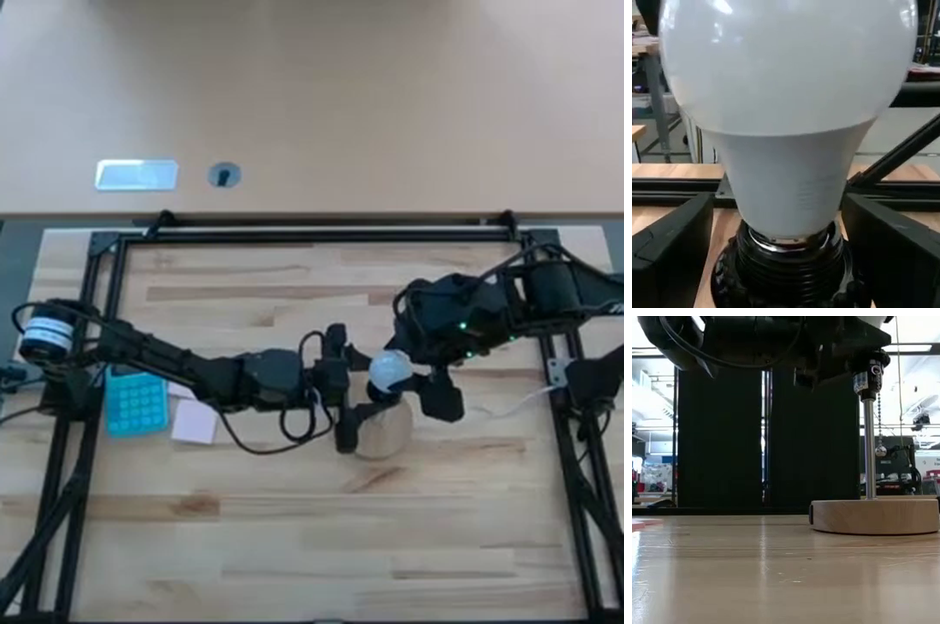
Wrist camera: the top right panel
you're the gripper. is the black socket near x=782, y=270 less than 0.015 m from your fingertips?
no
